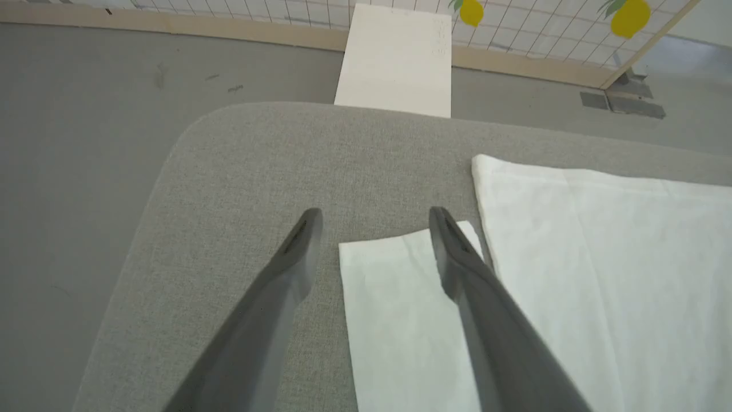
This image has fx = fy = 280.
Q1. Would pixel (553, 60) be more than 140 centimeters from the camera in this shot? Answer yes or no.
A1. no

Q2. Pixel (52, 269) — depth? Give it in centimetres.
A2. It's about 55.5 centimeters away.

Q3. depth of the rigid white box located at (394, 57)
Give it in centimetres.
A3. That's 58.2 centimeters.

Q4. What depth would a depth sensor at the camera report for pixel (199, 64)? Give it in centimetres.
A4. 75.9 centimeters.

Q5. Is pixel (575, 290) more remote from the camera than pixel (491, 290)? Answer yes or no.
A5. yes

Q6. Depth estimate for pixel (490, 79), please. Give it in centimetres.
A6. Somewhere near 75.9 centimeters.

